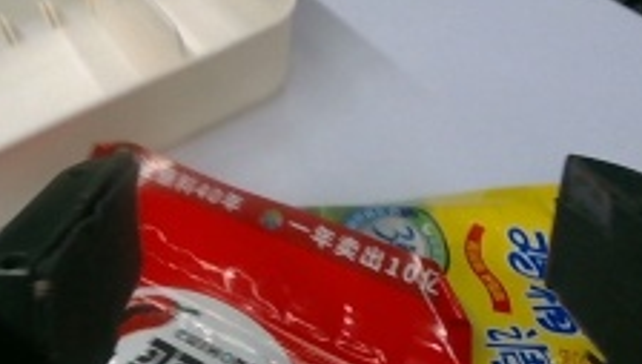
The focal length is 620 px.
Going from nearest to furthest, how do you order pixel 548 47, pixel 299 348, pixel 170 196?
pixel 299 348 < pixel 170 196 < pixel 548 47

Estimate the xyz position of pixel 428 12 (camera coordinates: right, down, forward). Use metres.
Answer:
(0.060, -0.095, 0.352)

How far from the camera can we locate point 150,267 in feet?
0.701

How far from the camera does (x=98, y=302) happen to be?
77 mm

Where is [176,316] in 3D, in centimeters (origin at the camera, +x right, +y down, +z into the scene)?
(-4.8, 4.4, 20.3)

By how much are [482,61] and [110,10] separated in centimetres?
19.4

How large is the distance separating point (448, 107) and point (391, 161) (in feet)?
0.152

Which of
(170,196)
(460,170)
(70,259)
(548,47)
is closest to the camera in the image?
(70,259)

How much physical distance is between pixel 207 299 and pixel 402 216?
0.079 meters

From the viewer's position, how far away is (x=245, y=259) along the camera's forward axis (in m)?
0.213

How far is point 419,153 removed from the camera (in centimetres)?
28.4

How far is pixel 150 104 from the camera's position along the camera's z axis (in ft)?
0.821

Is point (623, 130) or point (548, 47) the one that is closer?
point (623, 130)

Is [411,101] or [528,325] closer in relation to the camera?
[528,325]

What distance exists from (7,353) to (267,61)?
8.94 inches

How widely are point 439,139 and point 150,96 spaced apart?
131mm

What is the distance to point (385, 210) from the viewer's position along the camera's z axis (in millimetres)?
239

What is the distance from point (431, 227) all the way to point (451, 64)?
121 millimetres

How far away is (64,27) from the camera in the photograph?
0.339 metres

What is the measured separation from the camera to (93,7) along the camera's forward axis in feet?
1.127

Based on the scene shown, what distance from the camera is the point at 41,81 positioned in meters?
0.311

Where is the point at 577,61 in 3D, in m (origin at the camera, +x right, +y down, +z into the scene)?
(0.130, -0.062, 0.324)
